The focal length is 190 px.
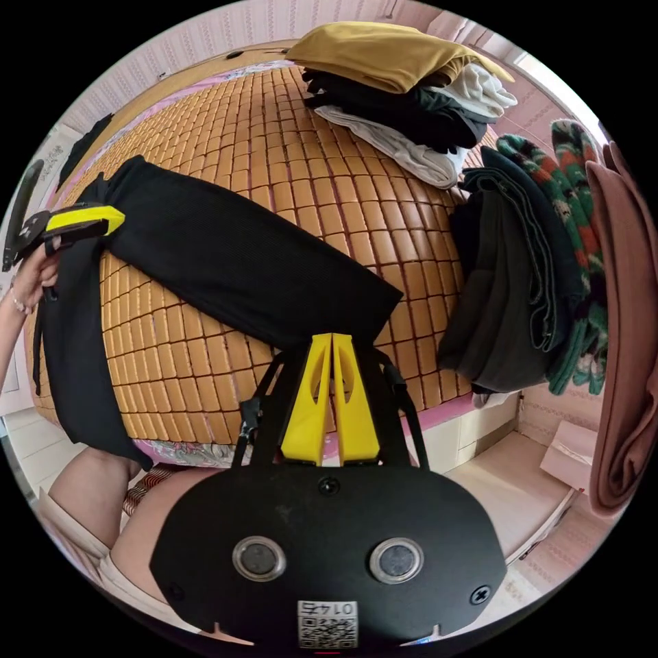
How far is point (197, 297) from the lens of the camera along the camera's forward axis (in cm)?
14.4

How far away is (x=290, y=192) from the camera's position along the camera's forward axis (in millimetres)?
153

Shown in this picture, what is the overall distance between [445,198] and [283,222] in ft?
0.617

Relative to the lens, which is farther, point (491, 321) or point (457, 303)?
point (457, 303)

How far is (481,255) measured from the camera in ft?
0.415

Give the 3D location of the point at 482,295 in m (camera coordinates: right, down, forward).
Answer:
(0.126, -0.033, 0.129)

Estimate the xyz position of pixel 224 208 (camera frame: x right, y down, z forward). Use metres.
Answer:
(-0.105, -0.123, 0.145)

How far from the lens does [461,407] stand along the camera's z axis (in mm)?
170

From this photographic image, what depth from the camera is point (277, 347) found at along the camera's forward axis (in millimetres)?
154

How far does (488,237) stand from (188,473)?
44.9 cm

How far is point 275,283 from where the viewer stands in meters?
0.152

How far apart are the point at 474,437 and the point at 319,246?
3.445 feet

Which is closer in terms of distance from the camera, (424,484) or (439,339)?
(424,484)

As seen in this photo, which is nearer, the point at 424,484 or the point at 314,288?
the point at 424,484

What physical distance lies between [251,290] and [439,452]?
0.930 m

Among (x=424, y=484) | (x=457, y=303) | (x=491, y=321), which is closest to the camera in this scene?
(x=424, y=484)

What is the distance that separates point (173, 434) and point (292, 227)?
0.799 feet

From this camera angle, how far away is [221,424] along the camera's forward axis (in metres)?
0.152

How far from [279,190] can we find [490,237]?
0.656 feet

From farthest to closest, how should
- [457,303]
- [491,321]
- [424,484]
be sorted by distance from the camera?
[457,303] → [491,321] → [424,484]

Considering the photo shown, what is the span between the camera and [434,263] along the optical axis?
0.164 meters

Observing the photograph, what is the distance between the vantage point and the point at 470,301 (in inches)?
5.49

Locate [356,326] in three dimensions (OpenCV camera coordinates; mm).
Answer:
(21, -7, 159)
